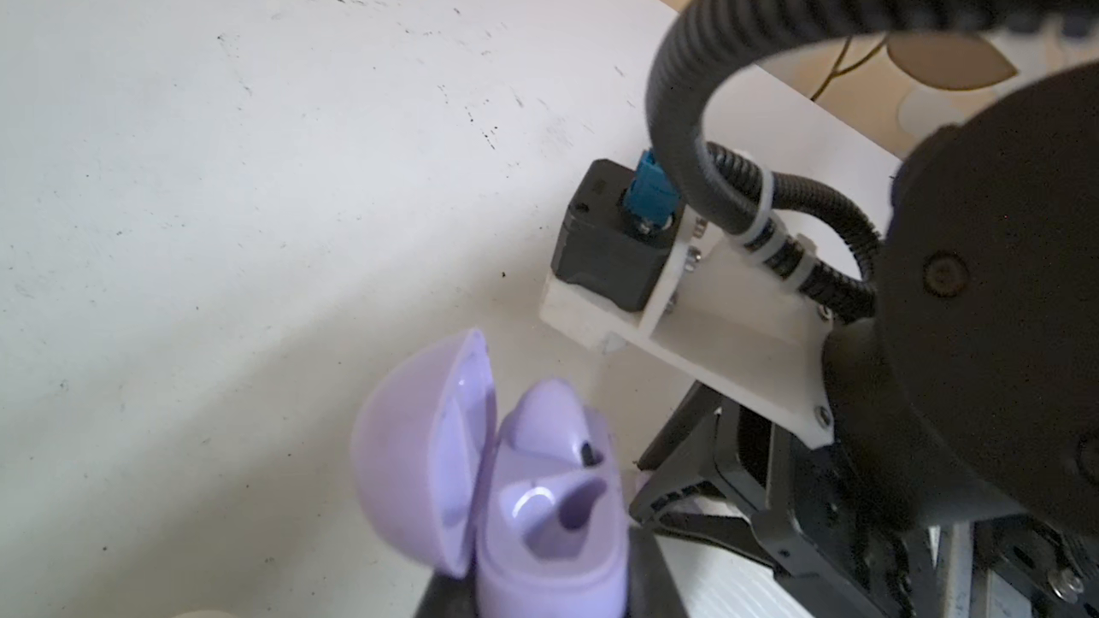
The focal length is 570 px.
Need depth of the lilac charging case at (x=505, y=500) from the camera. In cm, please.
7.8
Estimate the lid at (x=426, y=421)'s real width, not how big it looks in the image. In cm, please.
1.9
